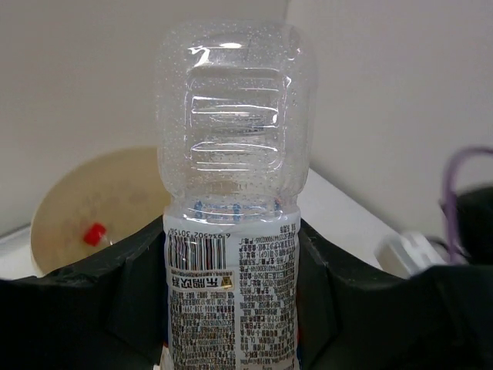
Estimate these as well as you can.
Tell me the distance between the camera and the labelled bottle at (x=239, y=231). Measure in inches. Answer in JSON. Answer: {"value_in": 4.1}
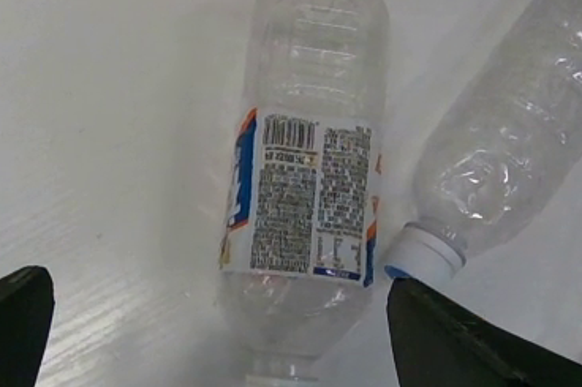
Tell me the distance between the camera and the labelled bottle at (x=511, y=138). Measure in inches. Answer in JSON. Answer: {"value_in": 11.3}
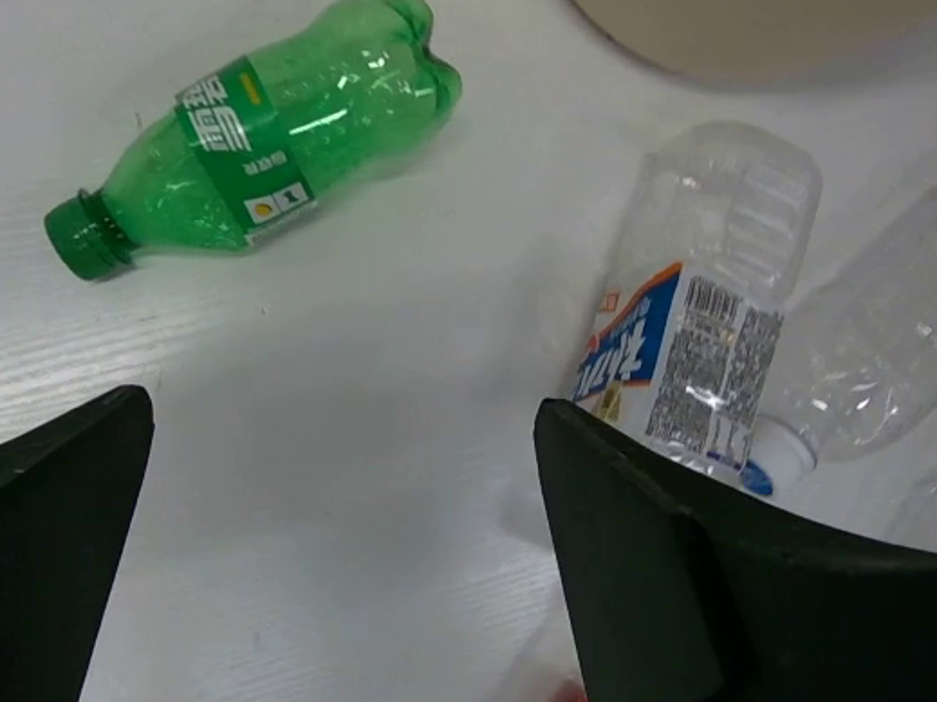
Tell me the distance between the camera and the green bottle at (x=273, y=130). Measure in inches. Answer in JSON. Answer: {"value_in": 9.3}
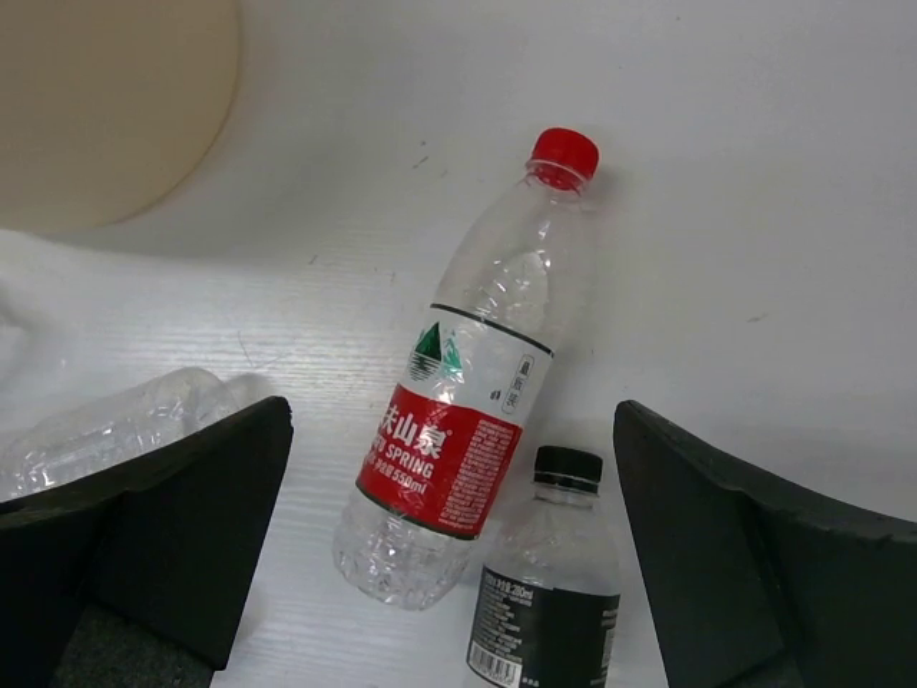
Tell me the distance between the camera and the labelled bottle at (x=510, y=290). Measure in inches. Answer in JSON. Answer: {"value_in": 9.7}
